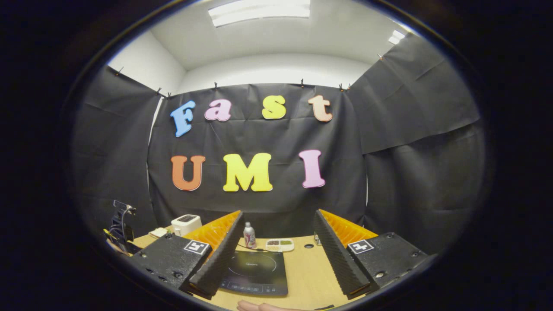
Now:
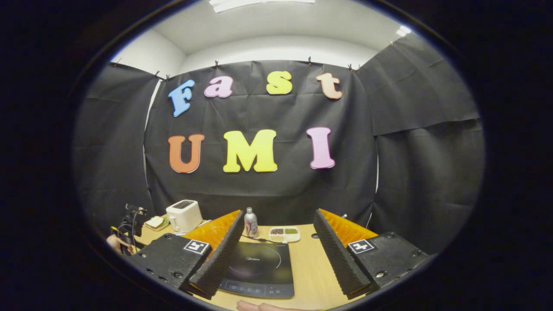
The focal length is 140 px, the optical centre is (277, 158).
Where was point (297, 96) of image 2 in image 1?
[290, 120]
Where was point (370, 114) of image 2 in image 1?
[359, 133]
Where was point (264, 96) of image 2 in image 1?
[260, 121]
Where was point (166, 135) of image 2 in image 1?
[168, 154]
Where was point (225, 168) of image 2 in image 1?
[225, 188]
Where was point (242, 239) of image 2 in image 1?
[241, 248]
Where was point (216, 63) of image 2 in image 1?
[215, 85]
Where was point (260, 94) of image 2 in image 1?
[256, 119]
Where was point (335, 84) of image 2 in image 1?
[326, 106]
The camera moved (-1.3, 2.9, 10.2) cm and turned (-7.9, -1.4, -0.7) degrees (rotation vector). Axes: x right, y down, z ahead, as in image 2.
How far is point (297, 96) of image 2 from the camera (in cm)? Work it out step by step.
In image 1: (290, 120)
Lens distortion: too large to triangulate
Depth ≈ 97.2 cm
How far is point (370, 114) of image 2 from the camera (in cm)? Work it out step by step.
In image 1: (359, 133)
Lens distortion: too large to triangulate
Depth ≈ 89.8 cm
